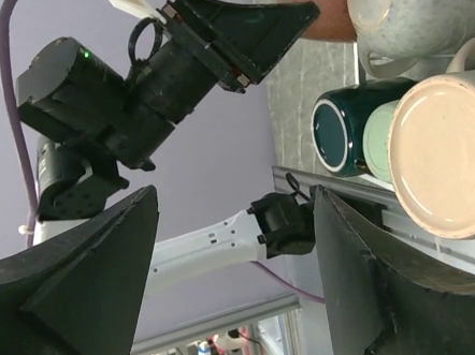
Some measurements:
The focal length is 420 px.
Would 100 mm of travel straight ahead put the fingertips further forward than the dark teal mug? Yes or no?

no

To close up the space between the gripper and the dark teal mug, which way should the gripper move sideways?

right

